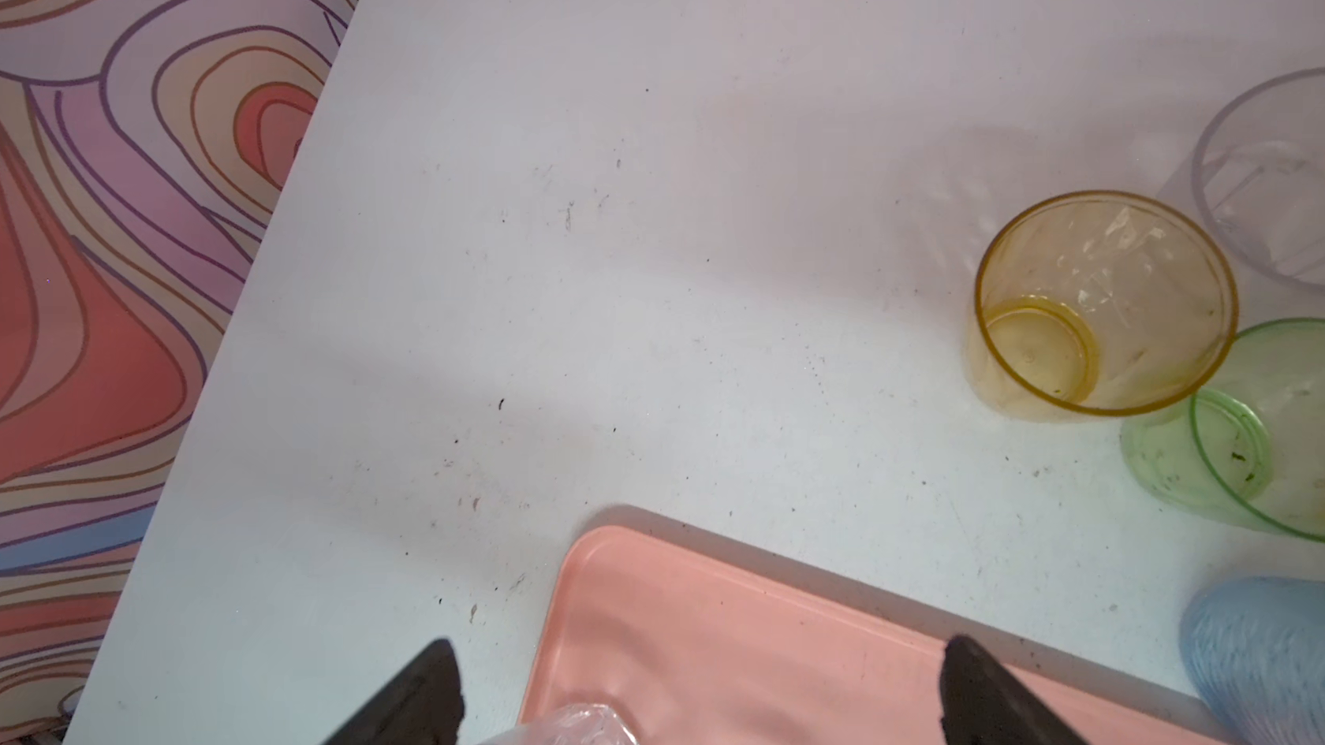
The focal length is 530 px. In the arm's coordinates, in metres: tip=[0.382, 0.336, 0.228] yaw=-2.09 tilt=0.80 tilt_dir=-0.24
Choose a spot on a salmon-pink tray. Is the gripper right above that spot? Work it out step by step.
Salmon-pink tray: pixel (771, 690)
Spot straight below the gripper: (802, 581)
Gap right in the image ≈ -0.019 m
Gap up in the image ≈ -0.051 m
Image right, in the arm's axes = (cos(yaw), sin(yaw)) = (cos(-2.09), sin(-2.09)) = (-0.496, -0.868)
Image up, in the arm's axes = (-sin(yaw), cos(yaw)) = (0.868, -0.496)
Move = gap right * image right + gap up * image up = -0.019 * (-0.496, -0.868) + (-0.051) * (0.868, -0.496) = (-0.035, 0.042) m
New position = tip + move = (0.382, 0.336) + (-0.035, 0.042) = (0.347, 0.378) m
Distance to move = sqrt((-0.035)^2 + 0.042^2) = 0.055 m
Lined up (within 0.02 m)? 0.055 >= 0.02, so no
